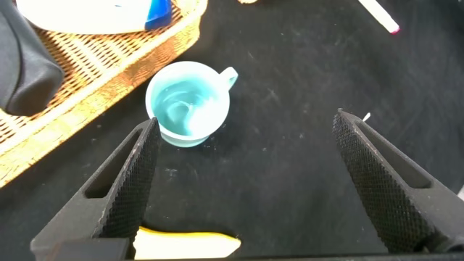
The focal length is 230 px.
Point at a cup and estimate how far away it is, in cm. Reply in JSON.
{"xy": [187, 100], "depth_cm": 30.6}
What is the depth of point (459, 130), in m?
0.424
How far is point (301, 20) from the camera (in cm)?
39.7
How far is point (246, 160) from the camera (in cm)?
32.1
